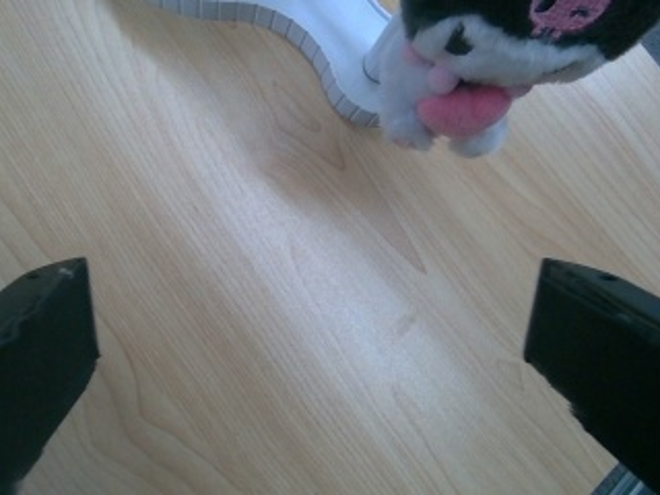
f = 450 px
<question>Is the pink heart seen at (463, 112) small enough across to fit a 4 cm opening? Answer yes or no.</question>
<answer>Yes.</answer>
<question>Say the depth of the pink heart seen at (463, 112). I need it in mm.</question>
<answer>148 mm.</answer>
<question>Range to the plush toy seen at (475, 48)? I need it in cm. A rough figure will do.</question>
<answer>13 cm.</answer>
